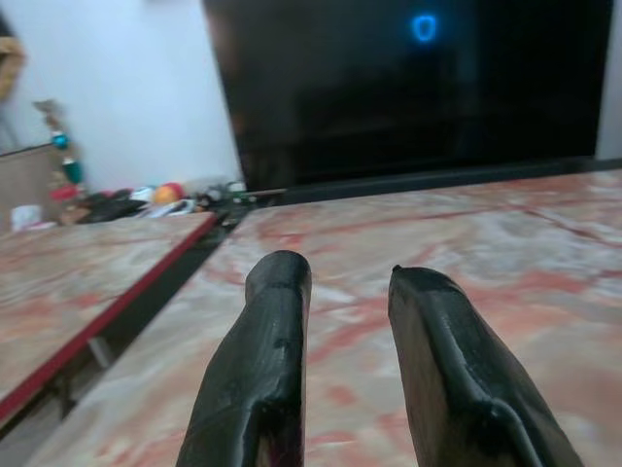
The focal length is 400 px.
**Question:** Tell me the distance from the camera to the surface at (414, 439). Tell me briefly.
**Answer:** The surface at (414, 439) is at a depth of 84mm.

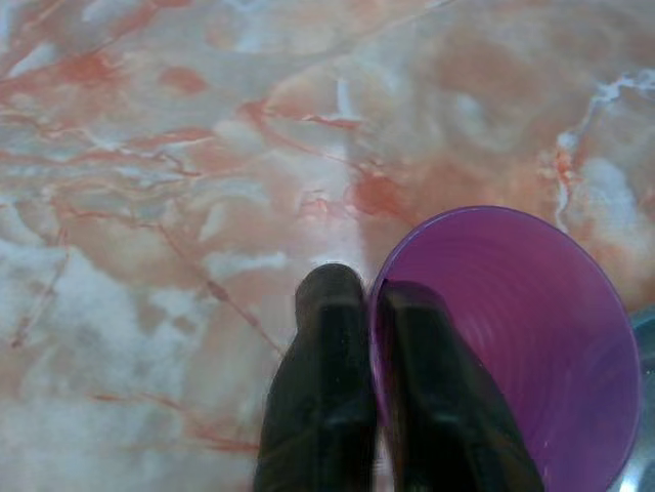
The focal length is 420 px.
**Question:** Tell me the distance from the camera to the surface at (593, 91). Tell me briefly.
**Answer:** The surface at (593, 91) is at a depth of 270mm.

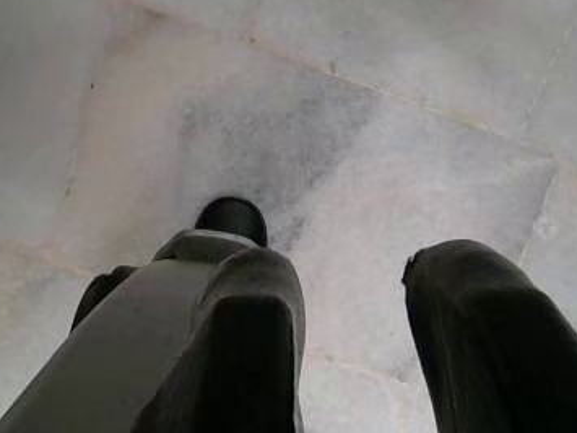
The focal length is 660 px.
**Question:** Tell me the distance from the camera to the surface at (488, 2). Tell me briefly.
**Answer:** The surface at (488, 2) is at a depth of 612mm.

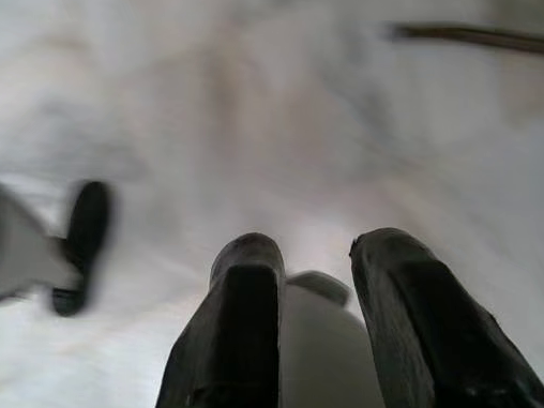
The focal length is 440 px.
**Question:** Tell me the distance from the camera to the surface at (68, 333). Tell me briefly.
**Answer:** The surface at (68, 333) is at a depth of 611mm.

